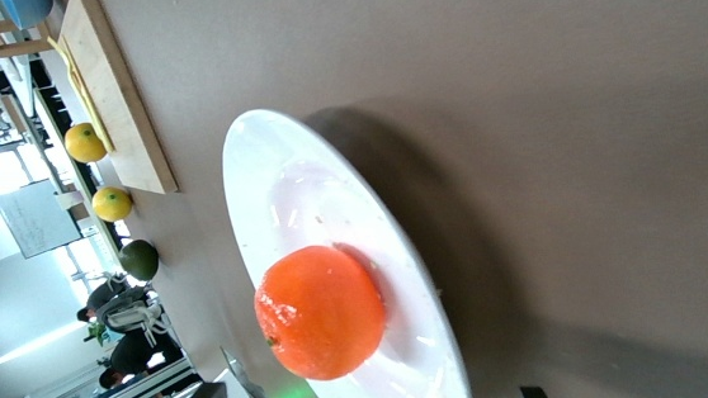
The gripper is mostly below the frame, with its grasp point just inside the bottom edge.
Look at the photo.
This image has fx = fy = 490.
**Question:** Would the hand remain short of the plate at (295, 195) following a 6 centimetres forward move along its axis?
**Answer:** Yes.

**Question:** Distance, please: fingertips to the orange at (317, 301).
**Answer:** 8.6 centimetres.

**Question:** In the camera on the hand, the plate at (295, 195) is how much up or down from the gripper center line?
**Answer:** 5.8 centimetres up.

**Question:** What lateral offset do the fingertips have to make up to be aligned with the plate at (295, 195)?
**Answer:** 5.5 centimetres to the left.

